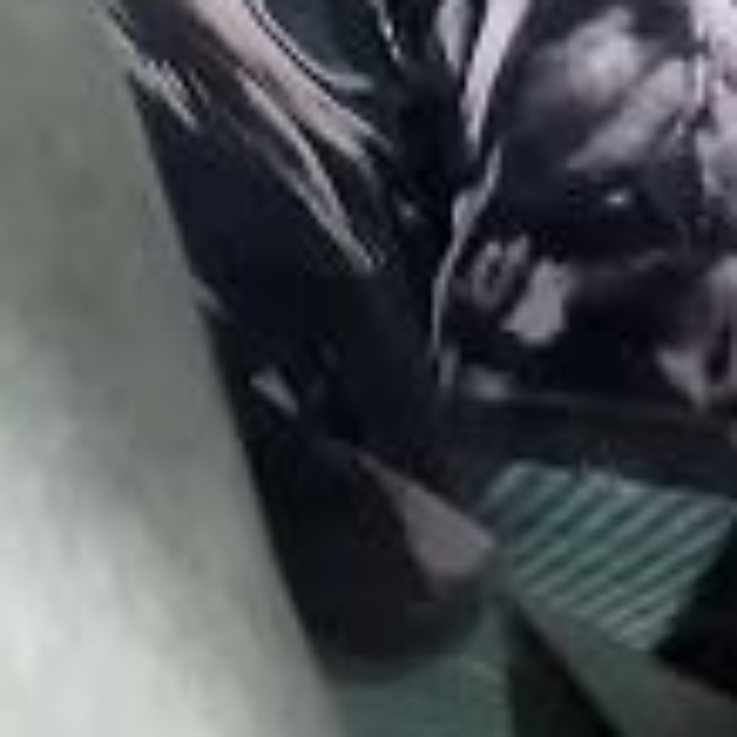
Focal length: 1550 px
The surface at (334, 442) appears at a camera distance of 9.9in.
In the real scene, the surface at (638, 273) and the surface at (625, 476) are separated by 1.3in, point to point.
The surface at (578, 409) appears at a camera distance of 8.6in.
